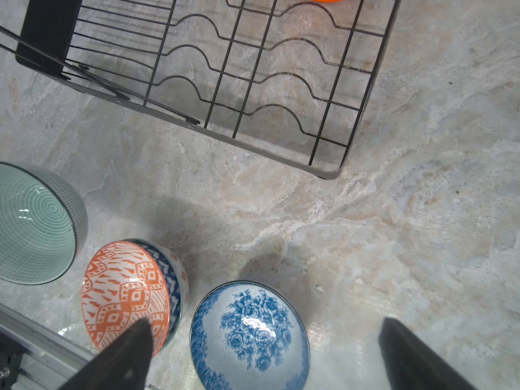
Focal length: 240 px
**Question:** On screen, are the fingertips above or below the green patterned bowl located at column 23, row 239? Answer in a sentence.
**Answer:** The fingertips appear below the green patterned bowl located at column 23, row 239 in the image.

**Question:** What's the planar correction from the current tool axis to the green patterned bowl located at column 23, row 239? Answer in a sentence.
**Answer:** The sideways and vertical offset from the gripper's axis to the green patterned bowl located at column 23, row 239 is 24.6 cm to the left and 6.2 cm down.

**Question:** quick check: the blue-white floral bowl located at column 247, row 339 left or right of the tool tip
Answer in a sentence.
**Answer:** For the blue-white floral bowl located at column 247, row 339, it's left.

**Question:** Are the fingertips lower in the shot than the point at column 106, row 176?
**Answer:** Yes.

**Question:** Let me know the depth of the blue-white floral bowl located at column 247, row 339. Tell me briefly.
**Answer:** Close to 27.2 cm.

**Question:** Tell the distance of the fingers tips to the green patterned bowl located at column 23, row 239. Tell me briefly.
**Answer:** Close to 29.0 cm.

